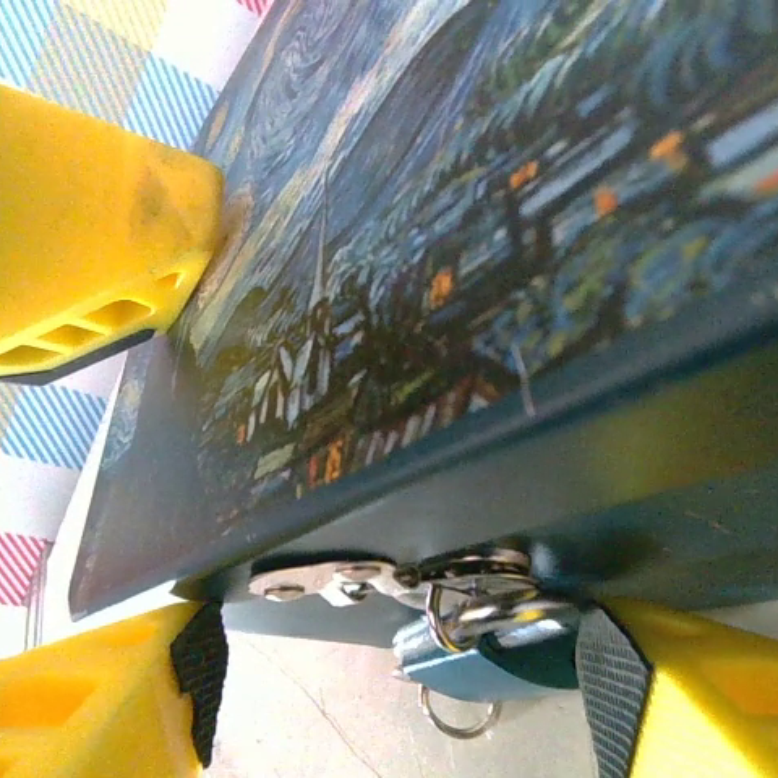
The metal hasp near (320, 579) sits 2.2 cm from the gripper's fingertips.
